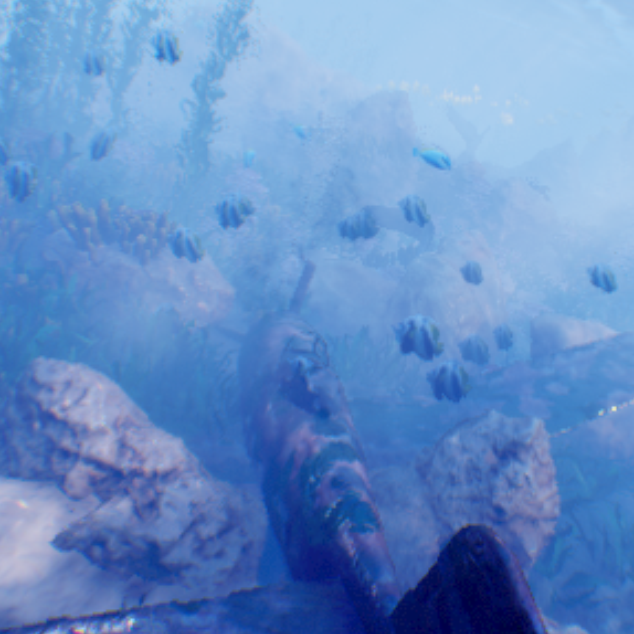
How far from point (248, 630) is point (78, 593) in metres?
2.61

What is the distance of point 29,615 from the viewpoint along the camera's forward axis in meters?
6.64

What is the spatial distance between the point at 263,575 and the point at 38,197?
8.31 meters

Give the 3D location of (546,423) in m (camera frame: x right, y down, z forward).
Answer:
(3.48, 1.56, 10.42)

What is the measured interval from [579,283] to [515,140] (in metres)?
49.3

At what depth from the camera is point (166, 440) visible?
8036 mm

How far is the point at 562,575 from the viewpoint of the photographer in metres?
9.85

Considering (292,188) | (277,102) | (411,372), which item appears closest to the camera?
(411,372)

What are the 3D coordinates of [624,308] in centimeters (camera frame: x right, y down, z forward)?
(1012, -27, 2196)

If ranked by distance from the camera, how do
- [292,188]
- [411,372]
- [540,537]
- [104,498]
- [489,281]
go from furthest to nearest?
[292,188]
[489,281]
[411,372]
[540,537]
[104,498]

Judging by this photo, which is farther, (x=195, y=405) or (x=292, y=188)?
(x=292, y=188)

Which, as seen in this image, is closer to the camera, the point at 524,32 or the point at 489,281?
the point at 489,281

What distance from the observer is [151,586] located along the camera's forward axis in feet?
24.3

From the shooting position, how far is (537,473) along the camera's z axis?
26.7 feet

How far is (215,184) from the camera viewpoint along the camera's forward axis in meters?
21.1

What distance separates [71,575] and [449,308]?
926 centimetres

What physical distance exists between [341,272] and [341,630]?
12.4m

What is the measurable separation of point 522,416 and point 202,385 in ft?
15.1

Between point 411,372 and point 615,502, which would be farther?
point 411,372

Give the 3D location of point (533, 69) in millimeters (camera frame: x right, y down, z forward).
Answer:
(21339, -24393, 64598)

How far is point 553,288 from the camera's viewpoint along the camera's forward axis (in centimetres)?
2184

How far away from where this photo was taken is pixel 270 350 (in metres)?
10.6

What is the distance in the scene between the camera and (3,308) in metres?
12.1
